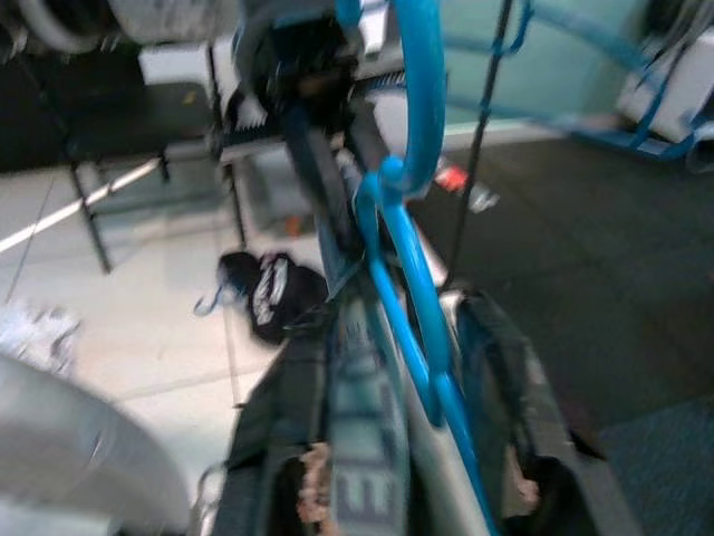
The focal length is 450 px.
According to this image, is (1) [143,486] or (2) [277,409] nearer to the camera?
(2) [277,409]

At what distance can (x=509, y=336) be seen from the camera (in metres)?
0.08

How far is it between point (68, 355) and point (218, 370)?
358 mm

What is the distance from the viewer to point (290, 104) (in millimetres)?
182

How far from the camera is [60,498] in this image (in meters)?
0.39

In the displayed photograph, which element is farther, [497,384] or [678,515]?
[678,515]

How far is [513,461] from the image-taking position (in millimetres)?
68

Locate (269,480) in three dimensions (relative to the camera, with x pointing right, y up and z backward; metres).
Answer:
(-0.012, -0.030, -0.062)

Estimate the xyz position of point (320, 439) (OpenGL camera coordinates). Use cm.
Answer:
(-0.6, -2.8, -7.1)

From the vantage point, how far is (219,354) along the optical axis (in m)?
1.07

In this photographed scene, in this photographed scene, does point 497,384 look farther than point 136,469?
No

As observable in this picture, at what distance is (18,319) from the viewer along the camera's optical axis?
1069mm

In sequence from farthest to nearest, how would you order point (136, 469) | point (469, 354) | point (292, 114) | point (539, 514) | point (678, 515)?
point (678, 515) > point (136, 469) > point (292, 114) > point (469, 354) > point (539, 514)

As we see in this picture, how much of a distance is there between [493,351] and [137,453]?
1.548 feet

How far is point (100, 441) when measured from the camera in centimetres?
40.1

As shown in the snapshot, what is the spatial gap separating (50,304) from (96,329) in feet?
0.55

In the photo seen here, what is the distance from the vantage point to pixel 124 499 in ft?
1.40

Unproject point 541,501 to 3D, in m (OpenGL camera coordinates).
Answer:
(0.027, -0.036, -0.066)

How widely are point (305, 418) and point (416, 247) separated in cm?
4.5

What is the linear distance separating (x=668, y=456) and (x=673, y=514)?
0.11 metres

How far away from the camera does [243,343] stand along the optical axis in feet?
3.57

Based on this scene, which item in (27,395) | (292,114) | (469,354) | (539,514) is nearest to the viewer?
(539,514)
